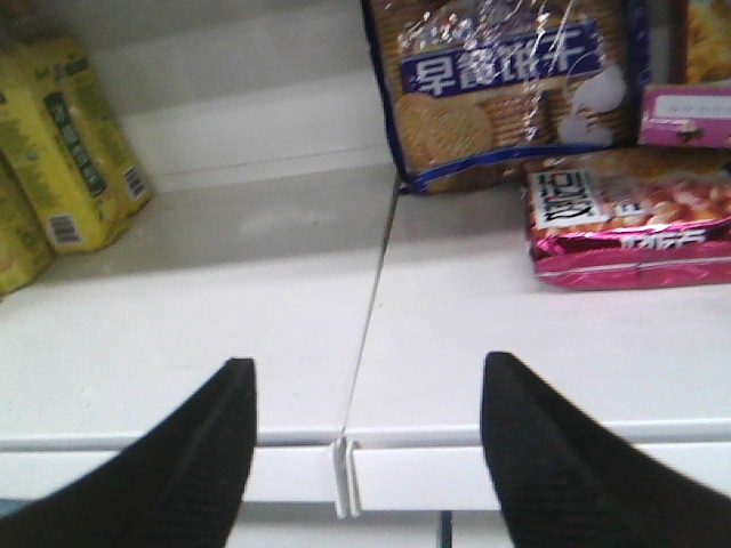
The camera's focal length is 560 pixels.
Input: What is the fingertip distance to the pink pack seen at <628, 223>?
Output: about 0.212 m
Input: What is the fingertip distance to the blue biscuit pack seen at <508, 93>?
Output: about 0.340 m
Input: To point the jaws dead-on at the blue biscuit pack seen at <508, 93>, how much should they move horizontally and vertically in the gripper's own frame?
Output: right 0.107 m, up 0.036 m
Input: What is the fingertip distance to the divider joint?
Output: about 0.150 m
